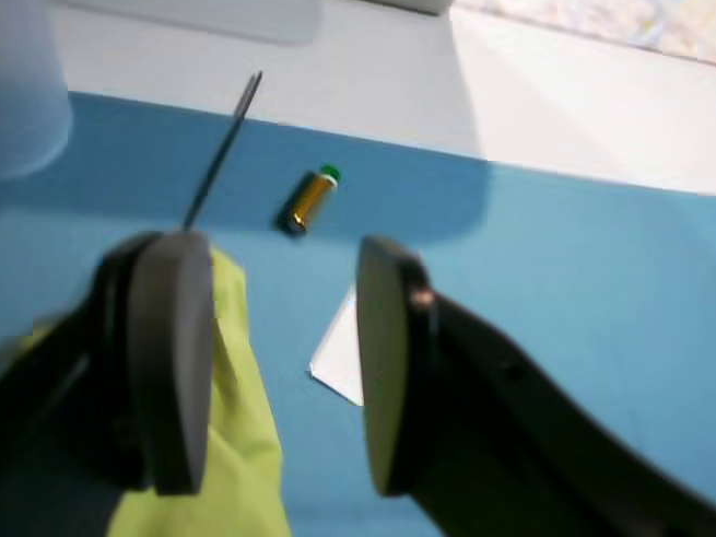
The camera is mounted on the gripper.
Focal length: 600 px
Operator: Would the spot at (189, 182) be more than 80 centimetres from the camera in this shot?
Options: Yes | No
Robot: No
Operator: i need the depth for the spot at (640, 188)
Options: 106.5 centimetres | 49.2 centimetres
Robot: 49.2 centimetres
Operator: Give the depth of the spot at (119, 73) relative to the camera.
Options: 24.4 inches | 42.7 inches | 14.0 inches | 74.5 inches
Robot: 14.0 inches
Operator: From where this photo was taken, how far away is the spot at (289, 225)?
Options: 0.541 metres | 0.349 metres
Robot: 0.349 metres
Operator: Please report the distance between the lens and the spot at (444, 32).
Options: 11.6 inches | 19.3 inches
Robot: 19.3 inches
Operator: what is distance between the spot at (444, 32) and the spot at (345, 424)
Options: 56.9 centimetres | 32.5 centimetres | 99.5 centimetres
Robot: 32.5 centimetres
